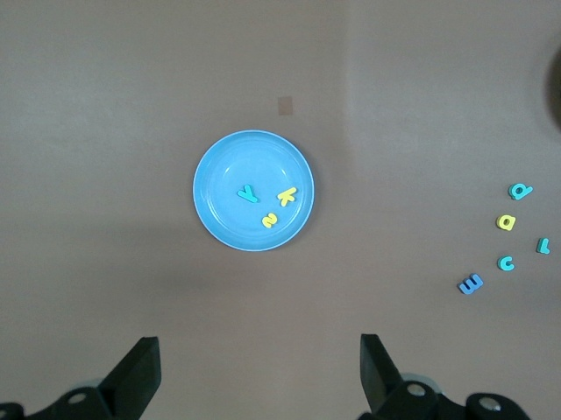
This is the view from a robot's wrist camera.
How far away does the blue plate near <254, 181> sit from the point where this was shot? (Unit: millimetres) I'd estimate 568 millimetres.
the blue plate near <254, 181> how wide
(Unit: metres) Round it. Looks like 0.20 metres.
